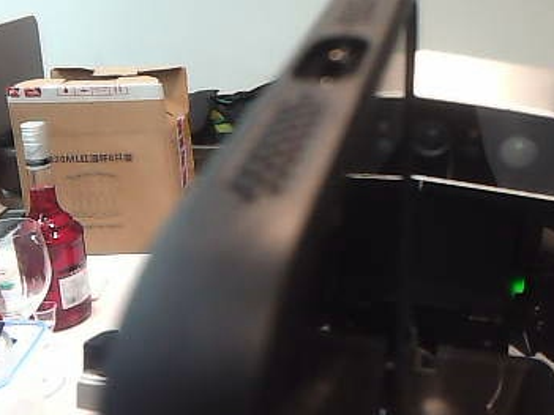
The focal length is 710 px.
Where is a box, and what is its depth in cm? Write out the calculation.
Location: (122, 164)
Opposite edges: (95, 68), (109, 252)
Size in pixels = √((109 − 95)² + (252 − 68)²) = 185 px
Physical size ≈ 31.0 cm
Depth = focal length × physical size / size in pixels = 710 × 31.0 / 185 = 119.0 cm
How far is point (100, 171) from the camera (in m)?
1.165
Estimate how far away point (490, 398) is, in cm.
17.0
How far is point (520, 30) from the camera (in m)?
1.780
